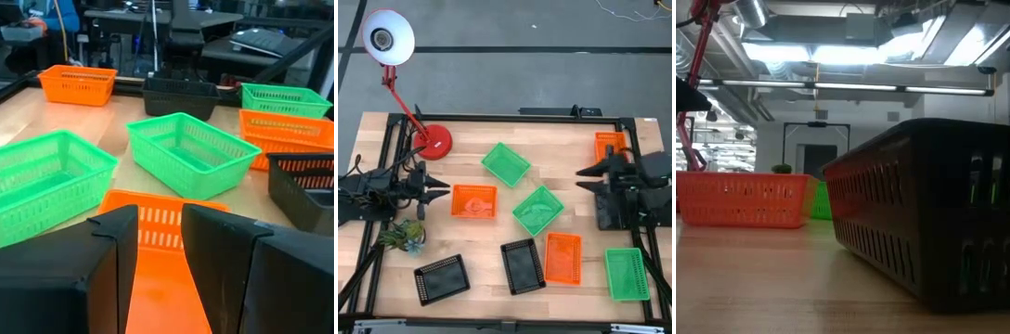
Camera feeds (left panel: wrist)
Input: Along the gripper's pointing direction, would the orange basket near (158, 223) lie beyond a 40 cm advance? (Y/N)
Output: N
